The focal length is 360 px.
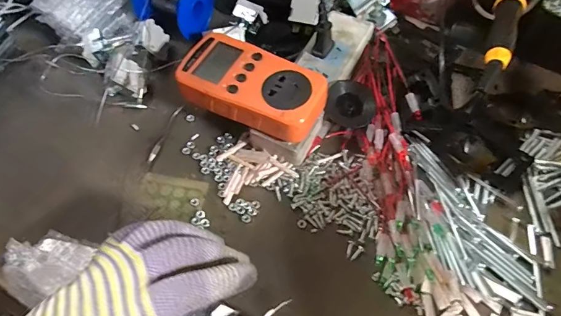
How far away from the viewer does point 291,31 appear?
403mm

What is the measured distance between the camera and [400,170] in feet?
1.08

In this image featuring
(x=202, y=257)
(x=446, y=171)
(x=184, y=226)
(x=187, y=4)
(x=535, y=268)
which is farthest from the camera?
(x=187, y=4)

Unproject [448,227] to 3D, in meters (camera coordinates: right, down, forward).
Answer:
(0.140, 0.057, 0.305)

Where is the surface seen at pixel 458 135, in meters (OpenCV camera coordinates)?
(0.172, -0.022, 0.353)

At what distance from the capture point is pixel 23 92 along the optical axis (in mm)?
386

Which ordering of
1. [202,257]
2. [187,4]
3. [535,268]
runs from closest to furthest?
[202,257], [535,268], [187,4]

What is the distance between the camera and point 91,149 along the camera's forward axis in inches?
13.61

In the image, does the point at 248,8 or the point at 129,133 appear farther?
the point at 248,8

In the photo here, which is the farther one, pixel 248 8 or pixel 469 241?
pixel 248 8

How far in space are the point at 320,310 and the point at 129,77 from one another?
0.28 m

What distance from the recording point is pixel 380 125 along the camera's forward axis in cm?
34.5

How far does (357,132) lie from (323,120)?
0.04 m

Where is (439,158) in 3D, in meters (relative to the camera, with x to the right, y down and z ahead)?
(0.149, 0.000, 0.344)

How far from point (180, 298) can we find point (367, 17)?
33.6 cm

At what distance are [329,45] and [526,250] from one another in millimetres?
254

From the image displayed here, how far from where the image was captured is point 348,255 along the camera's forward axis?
0.999 feet

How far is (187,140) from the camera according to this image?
0.36 m

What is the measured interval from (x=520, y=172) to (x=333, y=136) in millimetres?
168

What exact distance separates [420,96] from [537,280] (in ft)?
0.59

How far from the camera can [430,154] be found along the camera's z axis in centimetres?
34.5

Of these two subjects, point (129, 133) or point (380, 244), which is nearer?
point (380, 244)

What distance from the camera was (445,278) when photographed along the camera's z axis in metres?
0.29
